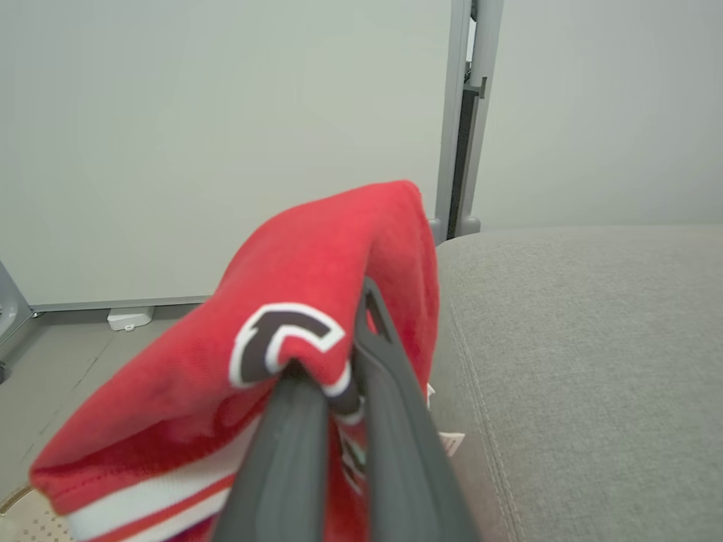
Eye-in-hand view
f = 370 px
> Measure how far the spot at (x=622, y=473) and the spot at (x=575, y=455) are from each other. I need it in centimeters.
2.5 centimeters.
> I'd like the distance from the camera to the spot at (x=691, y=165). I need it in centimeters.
70.2 centimeters.
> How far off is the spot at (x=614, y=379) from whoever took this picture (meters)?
0.261 meters.
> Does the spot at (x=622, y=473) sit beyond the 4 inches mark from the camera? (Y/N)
Y.
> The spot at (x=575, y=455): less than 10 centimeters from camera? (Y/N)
N.
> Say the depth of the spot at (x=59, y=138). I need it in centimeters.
61.5 centimeters.
